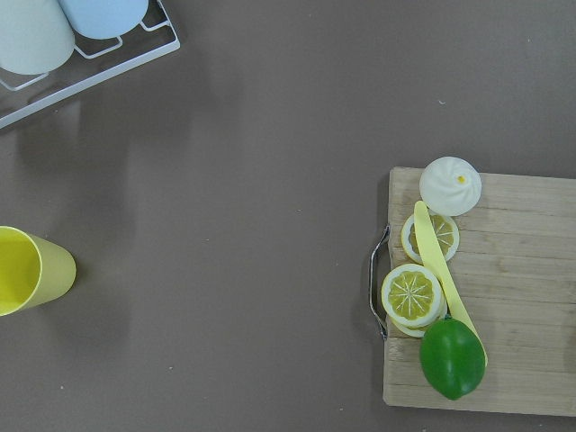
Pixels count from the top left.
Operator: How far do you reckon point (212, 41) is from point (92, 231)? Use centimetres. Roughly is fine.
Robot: 25 cm or so.
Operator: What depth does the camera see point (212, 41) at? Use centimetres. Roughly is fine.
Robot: The camera is 47 cm from point (212, 41).
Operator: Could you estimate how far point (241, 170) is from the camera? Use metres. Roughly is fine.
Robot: The camera is 0.45 m from point (241, 170).
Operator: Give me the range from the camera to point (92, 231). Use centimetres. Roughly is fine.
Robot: Looks like 43 cm.
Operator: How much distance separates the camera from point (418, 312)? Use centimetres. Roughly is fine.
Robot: Around 40 cm.
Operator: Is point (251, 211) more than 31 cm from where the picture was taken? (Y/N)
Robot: Y.
